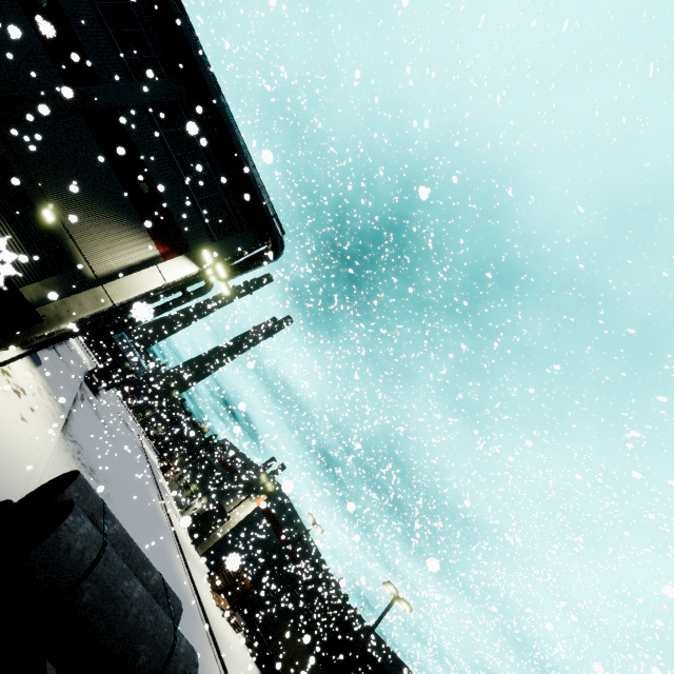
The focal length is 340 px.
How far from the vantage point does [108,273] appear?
623 inches

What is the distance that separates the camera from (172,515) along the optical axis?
35.8 metres

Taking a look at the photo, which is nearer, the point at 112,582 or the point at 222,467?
the point at 112,582

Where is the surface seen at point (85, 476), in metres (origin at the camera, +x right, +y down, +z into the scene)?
(-12.90, 7.17, 17.31)

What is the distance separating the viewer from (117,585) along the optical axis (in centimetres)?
316

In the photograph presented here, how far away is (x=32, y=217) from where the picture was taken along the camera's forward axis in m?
14.5

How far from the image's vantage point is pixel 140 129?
54.1ft

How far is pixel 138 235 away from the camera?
54.1ft

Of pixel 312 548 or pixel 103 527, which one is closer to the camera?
pixel 103 527

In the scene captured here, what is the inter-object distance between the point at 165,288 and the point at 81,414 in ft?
39.9

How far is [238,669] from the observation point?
21.0 metres

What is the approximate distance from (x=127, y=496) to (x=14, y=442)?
14934 millimetres

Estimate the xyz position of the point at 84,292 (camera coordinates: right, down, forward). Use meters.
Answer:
(-11.33, -2.01, 15.13)

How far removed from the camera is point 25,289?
1417cm

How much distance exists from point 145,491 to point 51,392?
1633cm

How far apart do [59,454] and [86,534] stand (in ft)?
55.3

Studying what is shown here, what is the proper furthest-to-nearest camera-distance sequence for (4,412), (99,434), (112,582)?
1. (99,434)
2. (4,412)
3. (112,582)

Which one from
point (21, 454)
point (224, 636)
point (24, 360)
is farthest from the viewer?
point (224, 636)

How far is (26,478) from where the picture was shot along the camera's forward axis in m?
10.5

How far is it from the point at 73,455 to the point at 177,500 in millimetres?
36464

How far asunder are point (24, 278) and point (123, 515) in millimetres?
13802

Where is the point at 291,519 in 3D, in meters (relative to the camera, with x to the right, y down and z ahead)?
(-5.80, 23.14, 42.69)

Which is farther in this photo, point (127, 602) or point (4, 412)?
point (4, 412)
